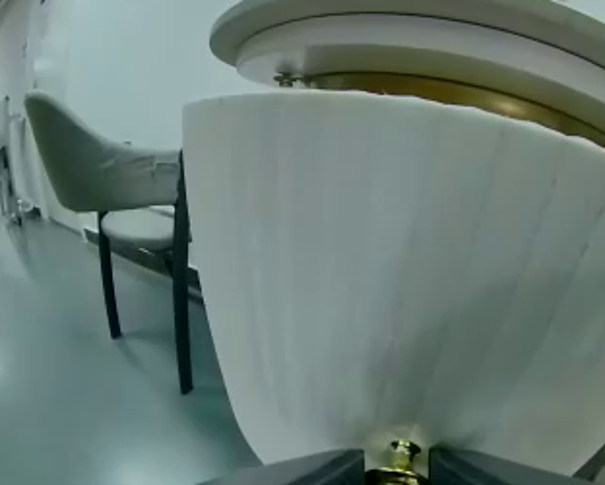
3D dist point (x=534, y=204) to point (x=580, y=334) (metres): 0.050
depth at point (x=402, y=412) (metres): 0.089
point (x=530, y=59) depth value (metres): 0.097
